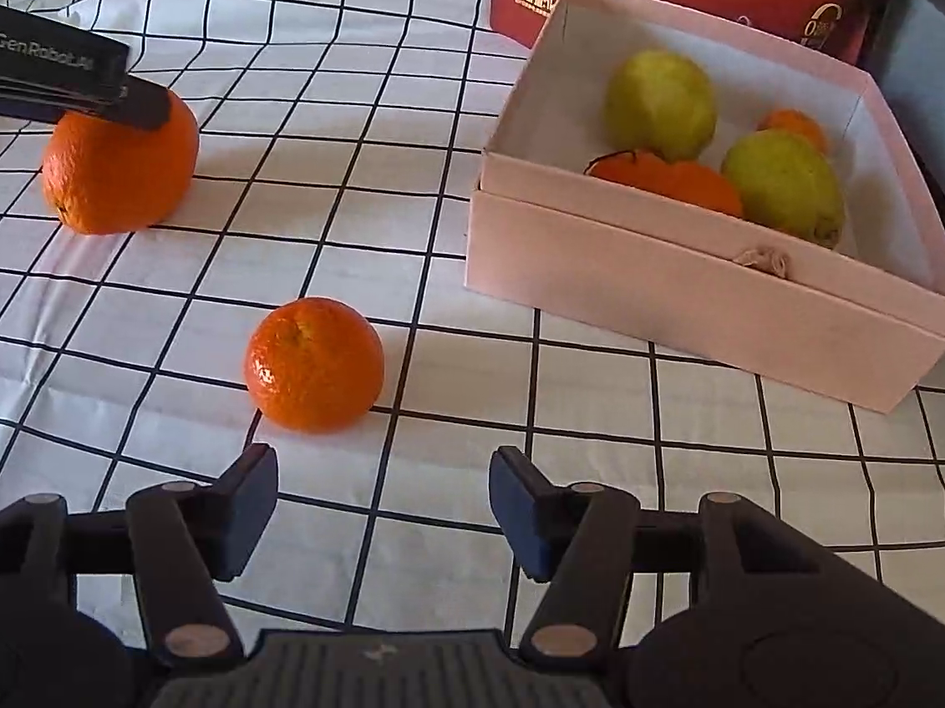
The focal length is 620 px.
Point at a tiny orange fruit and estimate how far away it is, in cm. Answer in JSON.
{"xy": [789, 119], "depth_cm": 27.7}
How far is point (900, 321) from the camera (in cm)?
16.7
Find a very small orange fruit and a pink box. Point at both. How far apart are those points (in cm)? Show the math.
Very small orange fruit: pixel (315, 356), depth ≈ 19.1 cm
Pink box: pixel (858, 319), depth ≈ 17.6 cm
Difference in the image plane ≈ 19.4 cm
Depth difference = 19.1 - 17.6 = 1.5 cm
Total distance = sqrt(difference in the image plane^2 + depth difference^2) = sqrt(19.4^2 + 1.5^2) = 19.5 cm
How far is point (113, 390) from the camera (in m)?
0.226
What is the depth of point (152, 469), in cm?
20.4
